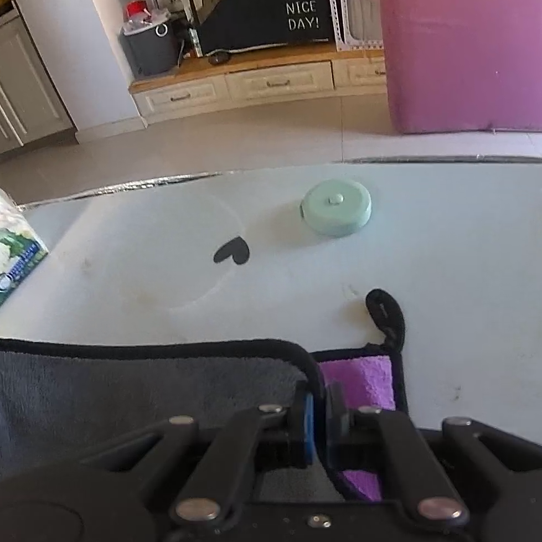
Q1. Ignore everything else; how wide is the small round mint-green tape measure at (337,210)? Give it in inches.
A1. 2.1 in

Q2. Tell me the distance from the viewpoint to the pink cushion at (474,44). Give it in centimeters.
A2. 122.1 cm

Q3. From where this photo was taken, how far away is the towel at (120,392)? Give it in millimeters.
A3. 224 mm

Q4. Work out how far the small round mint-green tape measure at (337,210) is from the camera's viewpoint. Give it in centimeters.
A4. 28.7 cm

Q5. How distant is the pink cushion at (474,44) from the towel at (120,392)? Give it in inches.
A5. 60.2 in

